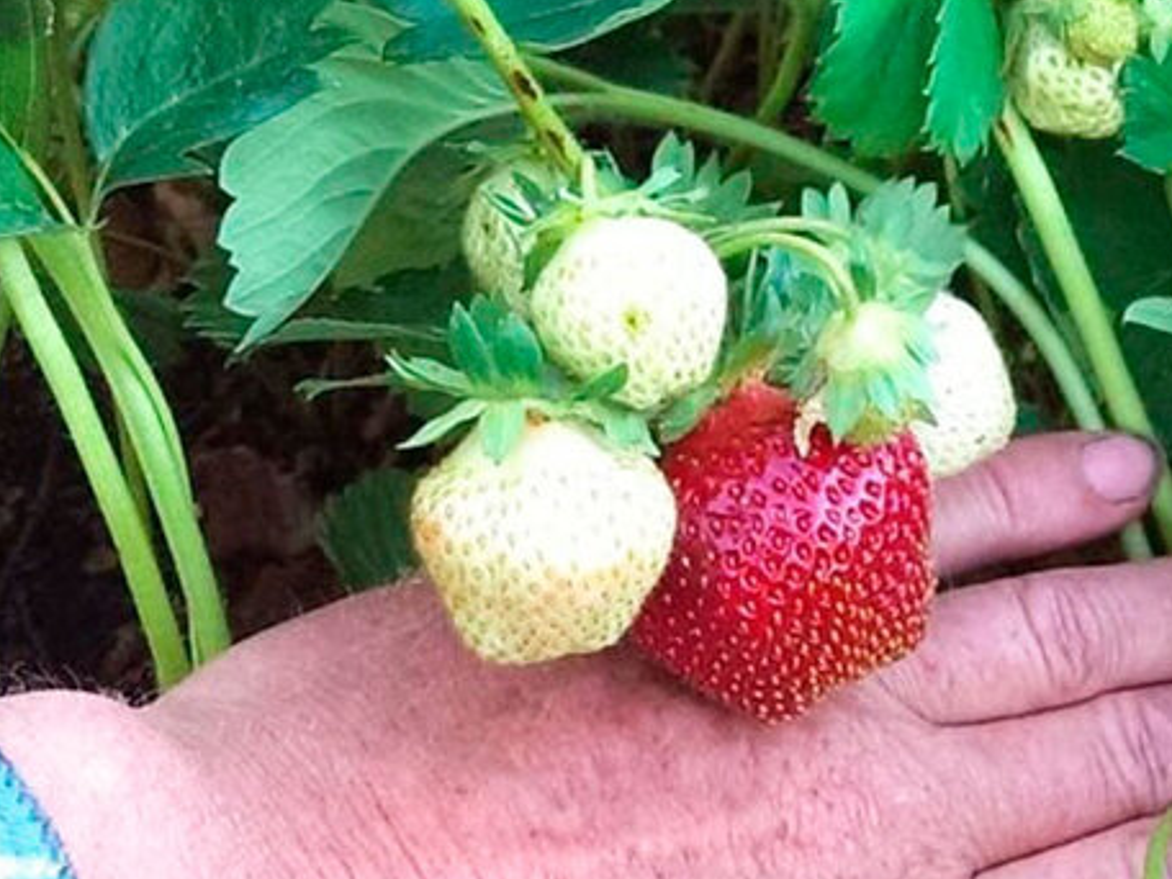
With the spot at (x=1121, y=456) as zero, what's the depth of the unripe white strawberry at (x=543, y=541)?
-3.9 inches
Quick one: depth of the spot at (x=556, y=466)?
18.7 inches
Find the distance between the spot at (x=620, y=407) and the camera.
19.0 inches
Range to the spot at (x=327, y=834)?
21.1 inches
